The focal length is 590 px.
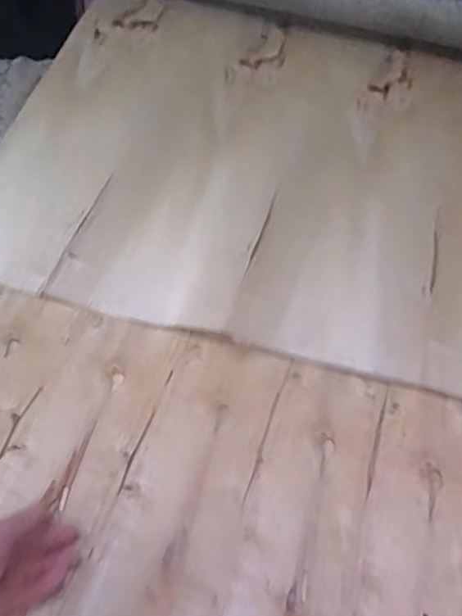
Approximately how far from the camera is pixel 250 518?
64.7cm

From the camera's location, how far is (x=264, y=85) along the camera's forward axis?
3.766 ft

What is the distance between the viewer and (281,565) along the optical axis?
0.619 m

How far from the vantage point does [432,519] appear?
669 millimetres

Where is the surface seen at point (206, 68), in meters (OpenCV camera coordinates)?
(-0.052, -0.464, 1.144)

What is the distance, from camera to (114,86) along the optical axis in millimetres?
1078

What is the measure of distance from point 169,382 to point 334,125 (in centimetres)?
60.5

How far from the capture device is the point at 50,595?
1.874ft

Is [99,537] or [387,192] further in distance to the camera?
[387,192]

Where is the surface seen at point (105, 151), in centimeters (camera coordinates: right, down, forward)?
(-21.7, -26.5, 98.3)

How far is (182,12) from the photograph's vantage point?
1.239 m

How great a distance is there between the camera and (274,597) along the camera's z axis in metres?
0.599

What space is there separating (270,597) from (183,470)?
0.532 ft

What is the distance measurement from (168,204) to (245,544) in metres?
0.539

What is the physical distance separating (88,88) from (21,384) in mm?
608

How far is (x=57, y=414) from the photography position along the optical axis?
2.305 feet

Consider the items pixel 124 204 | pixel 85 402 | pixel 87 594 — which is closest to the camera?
pixel 87 594

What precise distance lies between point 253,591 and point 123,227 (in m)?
0.548

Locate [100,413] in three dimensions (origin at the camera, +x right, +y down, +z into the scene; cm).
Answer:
(-16.5, 13.1, 71.3)

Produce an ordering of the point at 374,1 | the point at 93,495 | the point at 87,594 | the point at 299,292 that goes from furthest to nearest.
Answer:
the point at 374,1 > the point at 299,292 > the point at 93,495 > the point at 87,594

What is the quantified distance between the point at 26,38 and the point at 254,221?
33.38 inches

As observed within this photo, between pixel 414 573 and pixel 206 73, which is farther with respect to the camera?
pixel 206 73

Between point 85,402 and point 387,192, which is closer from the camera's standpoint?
point 85,402
